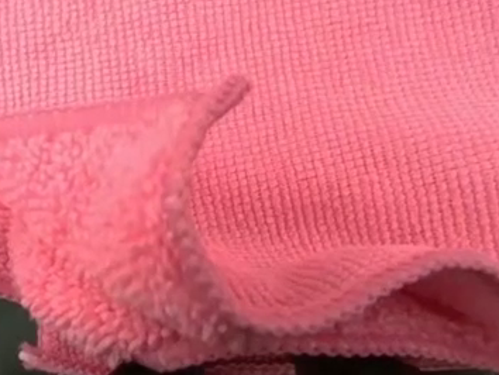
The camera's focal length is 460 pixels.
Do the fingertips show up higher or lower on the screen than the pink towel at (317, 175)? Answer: lower
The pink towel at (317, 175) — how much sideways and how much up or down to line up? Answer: right by 15 millimeters, up by 36 millimeters
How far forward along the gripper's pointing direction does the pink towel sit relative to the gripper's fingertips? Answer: 7 millimeters
